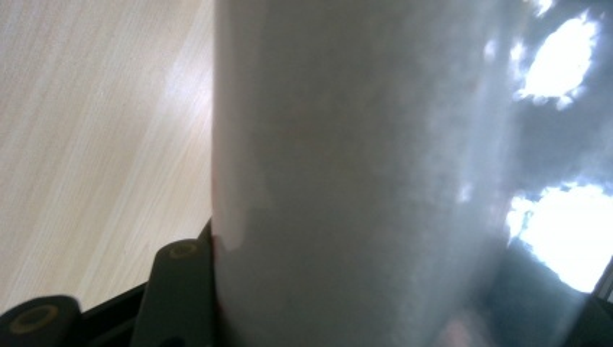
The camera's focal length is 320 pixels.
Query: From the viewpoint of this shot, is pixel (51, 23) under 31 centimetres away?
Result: yes
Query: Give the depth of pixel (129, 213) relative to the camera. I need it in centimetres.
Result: around 24 centimetres
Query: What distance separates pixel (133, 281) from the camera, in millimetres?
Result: around 292 millimetres
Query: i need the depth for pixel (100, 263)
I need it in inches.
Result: around 9 inches
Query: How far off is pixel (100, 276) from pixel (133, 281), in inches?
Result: around 2 inches
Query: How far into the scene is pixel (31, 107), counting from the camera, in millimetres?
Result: around 145 millimetres
